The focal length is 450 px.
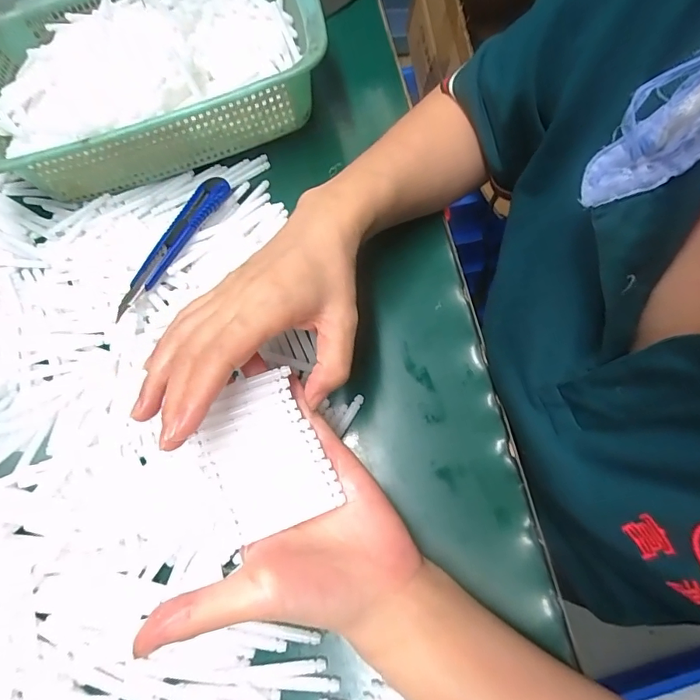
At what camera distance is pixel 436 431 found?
296 mm

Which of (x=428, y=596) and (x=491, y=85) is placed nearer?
(x=428, y=596)

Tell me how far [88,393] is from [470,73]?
0.355 meters

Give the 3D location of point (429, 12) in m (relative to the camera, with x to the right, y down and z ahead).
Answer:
(0.106, -0.449, 0.576)

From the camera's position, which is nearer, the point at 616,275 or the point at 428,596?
the point at 616,275

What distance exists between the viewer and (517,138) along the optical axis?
271mm

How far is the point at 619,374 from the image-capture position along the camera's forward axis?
0.654ft

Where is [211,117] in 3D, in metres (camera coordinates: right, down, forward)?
(-0.108, -0.184, 0.349)

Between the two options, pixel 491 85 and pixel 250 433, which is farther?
pixel 491 85

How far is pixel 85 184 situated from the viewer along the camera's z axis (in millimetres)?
374

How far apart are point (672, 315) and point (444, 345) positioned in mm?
153

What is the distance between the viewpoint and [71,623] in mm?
268

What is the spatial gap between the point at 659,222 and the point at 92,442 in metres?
0.346

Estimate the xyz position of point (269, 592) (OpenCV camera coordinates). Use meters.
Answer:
(-0.034, 0.104, 0.199)

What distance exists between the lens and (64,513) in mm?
294

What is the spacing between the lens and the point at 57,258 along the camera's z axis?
374 millimetres

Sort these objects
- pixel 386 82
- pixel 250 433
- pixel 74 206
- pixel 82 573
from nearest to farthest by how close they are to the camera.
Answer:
1. pixel 250 433
2. pixel 82 573
3. pixel 74 206
4. pixel 386 82

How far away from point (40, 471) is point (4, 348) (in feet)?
0.345

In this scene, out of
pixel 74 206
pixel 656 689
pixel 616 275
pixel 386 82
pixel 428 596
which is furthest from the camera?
pixel 656 689

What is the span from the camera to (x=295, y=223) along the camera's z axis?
27.5cm

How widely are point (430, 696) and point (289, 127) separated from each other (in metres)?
0.405

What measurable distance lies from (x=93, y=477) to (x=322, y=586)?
187mm

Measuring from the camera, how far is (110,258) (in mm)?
367
